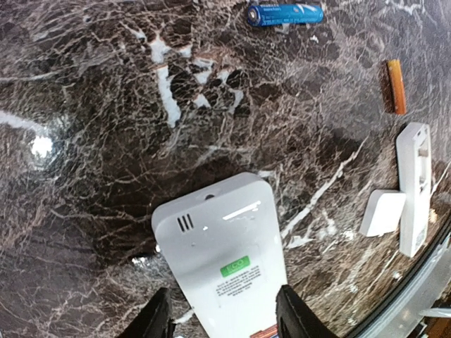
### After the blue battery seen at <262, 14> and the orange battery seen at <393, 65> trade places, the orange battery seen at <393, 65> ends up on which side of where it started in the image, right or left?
left

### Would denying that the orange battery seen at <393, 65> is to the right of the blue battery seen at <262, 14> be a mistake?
yes

